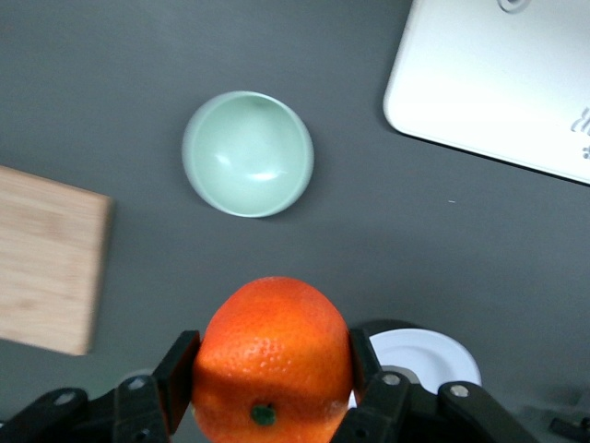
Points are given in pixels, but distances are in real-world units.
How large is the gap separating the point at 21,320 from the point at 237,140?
0.393 m

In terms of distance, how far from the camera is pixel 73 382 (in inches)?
20.82

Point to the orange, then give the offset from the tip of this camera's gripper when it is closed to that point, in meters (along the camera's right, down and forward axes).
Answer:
(271,360), offset (0.001, -0.014, -0.038)

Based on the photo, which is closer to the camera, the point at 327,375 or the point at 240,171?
the point at 327,375

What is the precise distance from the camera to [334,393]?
12.8cm

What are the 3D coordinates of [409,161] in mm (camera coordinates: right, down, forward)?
(140, -81, 447)

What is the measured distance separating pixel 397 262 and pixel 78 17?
0.486m

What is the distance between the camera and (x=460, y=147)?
1.428ft

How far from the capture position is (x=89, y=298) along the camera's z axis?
0.484 meters

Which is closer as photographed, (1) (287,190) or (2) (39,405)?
(2) (39,405)

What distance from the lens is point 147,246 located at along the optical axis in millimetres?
475

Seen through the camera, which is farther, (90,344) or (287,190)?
(90,344)

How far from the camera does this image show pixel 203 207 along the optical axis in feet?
1.513

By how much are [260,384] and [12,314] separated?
1.737 ft

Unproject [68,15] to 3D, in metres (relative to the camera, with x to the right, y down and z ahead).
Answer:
(-0.259, -0.238, 0.401)

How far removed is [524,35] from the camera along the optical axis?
1.305 ft

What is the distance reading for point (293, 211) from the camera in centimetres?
46.3

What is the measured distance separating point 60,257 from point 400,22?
1.685 ft
